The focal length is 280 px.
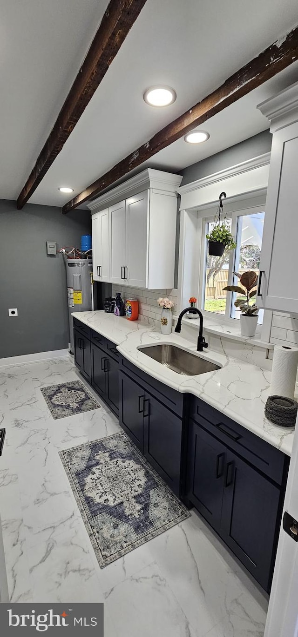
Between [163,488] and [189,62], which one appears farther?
[163,488]

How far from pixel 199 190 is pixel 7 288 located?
122 inches

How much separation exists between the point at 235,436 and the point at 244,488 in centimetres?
24

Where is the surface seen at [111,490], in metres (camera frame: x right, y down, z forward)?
(-0.26, 1.19, 1.96)

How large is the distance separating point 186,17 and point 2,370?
4.26 meters

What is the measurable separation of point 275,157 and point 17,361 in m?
4.19

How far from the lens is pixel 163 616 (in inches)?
50.4

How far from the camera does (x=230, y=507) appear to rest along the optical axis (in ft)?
4.71

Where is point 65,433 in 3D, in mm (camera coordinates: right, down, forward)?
(-768, 1068, 2621)

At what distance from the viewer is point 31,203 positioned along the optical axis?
13.3 feet

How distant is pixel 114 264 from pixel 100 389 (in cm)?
142

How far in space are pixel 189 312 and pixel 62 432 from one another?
1624 mm

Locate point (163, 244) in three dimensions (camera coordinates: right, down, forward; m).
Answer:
(0.13, -0.69, 2.63)

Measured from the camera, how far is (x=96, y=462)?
2.23 metres

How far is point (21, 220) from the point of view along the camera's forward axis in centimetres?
405

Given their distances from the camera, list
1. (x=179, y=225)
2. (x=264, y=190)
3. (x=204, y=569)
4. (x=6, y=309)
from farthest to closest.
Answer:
(x=6, y=309) > (x=179, y=225) > (x=264, y=190) > (x=204, y=569)

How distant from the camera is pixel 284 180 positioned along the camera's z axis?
4.31 feet

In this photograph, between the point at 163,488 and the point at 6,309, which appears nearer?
the point at 163,488

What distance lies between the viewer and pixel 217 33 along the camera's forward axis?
107 centimetres

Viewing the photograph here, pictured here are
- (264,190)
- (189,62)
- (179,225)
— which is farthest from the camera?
(179,225)

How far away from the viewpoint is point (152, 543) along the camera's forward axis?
1.61 m

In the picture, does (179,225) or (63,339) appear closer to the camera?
(179,225)

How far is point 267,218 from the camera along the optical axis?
1392mm
